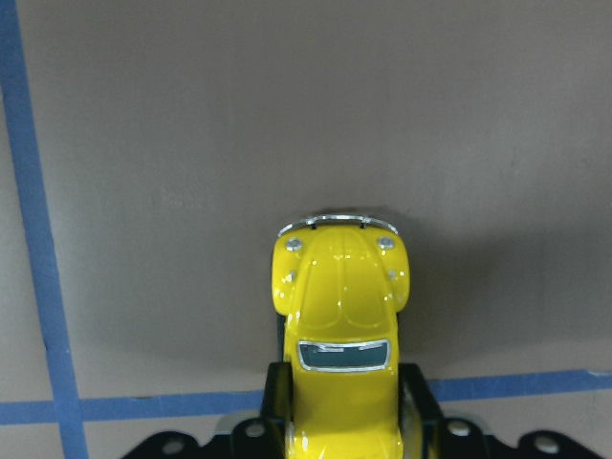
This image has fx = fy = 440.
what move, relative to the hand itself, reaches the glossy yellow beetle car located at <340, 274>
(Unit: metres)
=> left 0.002, then up 0.045, then back 0.012
